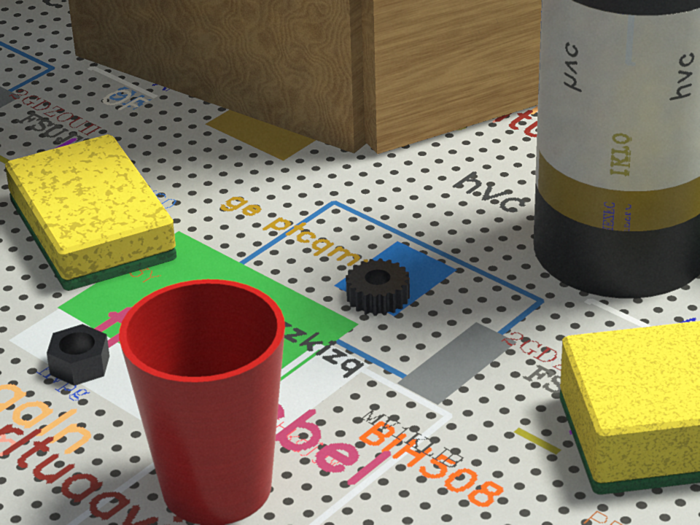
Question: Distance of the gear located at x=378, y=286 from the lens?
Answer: 0.917 m

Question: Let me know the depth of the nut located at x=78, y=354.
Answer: 0.878 m

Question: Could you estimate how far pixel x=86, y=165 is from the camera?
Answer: 0.985 m

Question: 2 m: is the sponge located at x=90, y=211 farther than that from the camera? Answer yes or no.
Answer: no

